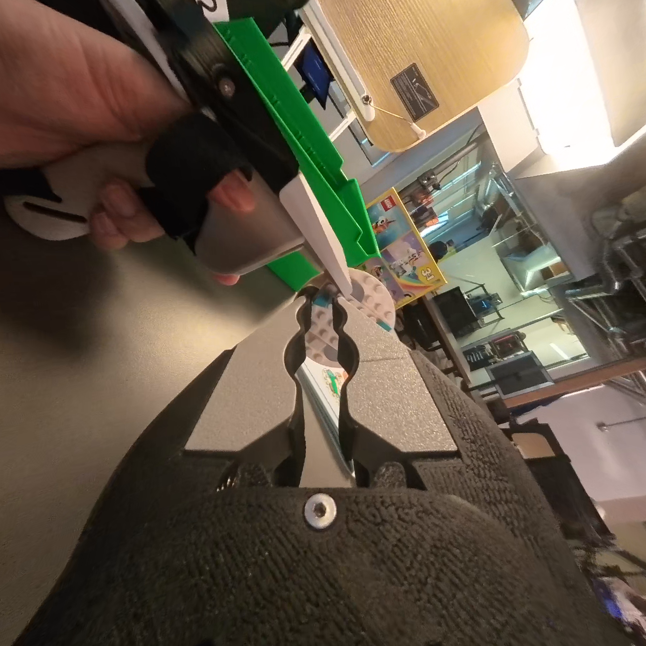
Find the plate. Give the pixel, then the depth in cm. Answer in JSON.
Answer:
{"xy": [370, 297], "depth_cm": 15.7}

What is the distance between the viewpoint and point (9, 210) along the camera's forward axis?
116mm

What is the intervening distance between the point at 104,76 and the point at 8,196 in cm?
7.0

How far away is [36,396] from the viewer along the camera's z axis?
0.103 metres

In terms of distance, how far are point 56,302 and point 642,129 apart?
631 millimetres

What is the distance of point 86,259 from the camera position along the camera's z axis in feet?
0.462

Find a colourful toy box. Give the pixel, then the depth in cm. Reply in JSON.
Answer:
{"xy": [402, 244], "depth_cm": 47.3}

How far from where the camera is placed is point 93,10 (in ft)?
0.327

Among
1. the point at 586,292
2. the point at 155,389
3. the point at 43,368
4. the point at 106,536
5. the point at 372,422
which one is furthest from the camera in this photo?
the point at 586,292

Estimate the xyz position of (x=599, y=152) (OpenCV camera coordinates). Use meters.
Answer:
(0.399, -0.247, 0.392)

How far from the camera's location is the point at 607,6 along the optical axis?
30.6 cm

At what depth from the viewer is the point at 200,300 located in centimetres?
19.1

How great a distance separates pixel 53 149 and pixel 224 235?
2.81 inches

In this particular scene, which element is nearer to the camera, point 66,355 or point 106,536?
point 106,536

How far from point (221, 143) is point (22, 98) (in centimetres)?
6.2

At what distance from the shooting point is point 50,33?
8.3cm

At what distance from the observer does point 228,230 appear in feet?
0.403

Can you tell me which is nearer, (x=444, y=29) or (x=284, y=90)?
(x=284, y=90)

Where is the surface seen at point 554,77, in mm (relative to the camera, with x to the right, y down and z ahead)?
(352, -374, 412)

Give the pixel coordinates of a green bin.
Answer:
[297,140]
